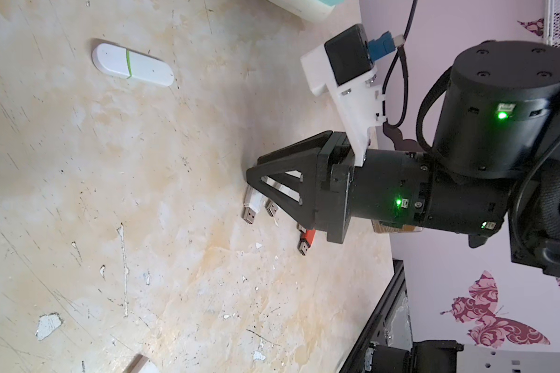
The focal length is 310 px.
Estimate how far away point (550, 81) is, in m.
0.175
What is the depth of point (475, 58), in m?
0.200
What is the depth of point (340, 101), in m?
0.237
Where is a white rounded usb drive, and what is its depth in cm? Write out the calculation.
Position in the image: (116, 61)
Edges: (92, 54), (174, 78)
Span in the image = √((174 - 92)² + (78 - 54)²) = 85 px
Real span ≈ 6.0 cm
Depth = focal length · real span / span in the image = 310 · 6.0 / 85 = 21.9 cm
